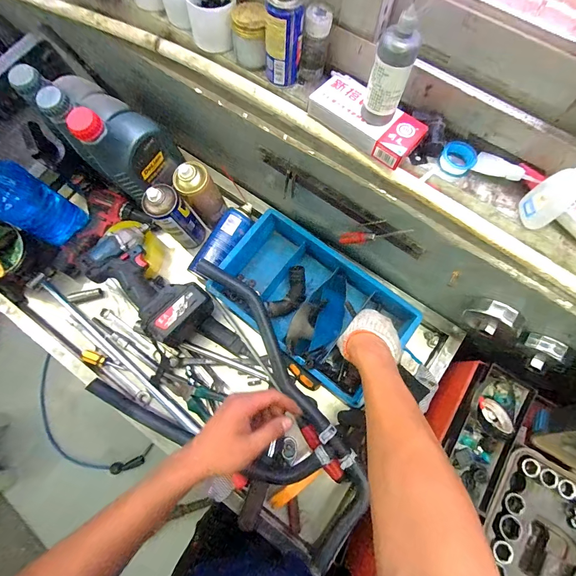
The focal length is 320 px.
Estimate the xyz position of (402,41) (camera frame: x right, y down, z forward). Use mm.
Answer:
(111, -238, 308)

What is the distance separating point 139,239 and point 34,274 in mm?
248

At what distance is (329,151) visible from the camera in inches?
17.36

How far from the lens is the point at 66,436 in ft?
4.793

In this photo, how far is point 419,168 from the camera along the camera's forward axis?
397mm

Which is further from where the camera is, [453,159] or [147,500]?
[453,159]

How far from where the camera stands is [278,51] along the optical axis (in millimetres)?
393

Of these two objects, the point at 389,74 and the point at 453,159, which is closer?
the point at 389,74

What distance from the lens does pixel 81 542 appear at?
34.9cm

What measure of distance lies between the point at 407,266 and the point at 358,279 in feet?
0.347

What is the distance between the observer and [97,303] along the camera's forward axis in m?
0.674

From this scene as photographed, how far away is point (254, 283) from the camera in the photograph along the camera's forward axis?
0.664 m

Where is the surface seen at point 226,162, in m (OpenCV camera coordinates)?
(-0.135, -0.275, 0.698)

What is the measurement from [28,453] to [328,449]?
5.120 ft

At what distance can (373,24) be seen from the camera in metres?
0.366

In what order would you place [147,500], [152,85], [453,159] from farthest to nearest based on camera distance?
1. [152,85]
2. [453,159]
3. [147,500]

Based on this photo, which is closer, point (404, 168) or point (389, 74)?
point (389, 74)

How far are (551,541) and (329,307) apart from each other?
49.0 cm

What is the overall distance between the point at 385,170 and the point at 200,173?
328 mm

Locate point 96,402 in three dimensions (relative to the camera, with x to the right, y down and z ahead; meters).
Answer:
(-0.920, 0.551, 1.534)

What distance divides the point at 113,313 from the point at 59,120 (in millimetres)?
362

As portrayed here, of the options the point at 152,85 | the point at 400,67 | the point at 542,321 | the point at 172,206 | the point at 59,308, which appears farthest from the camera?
the point at 59,308

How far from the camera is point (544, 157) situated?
1.186 ft
